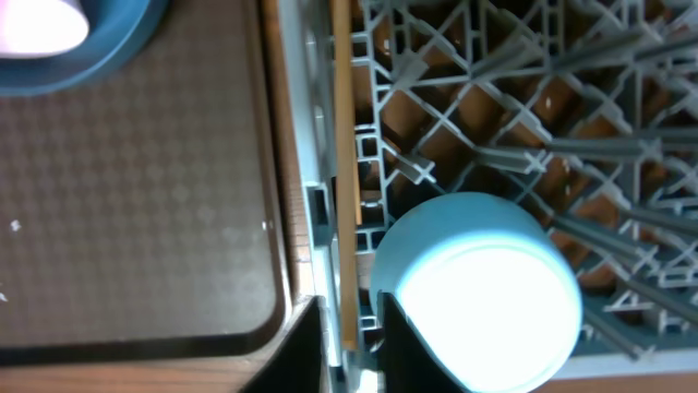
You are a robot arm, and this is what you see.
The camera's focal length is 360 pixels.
- forward reach from the jaw tips to the light-blue bowl located at <480, 295>: 6.6cm
- the light-blue bowl located at <480, 295> sideways distance from gripper: Right: 6.6cm
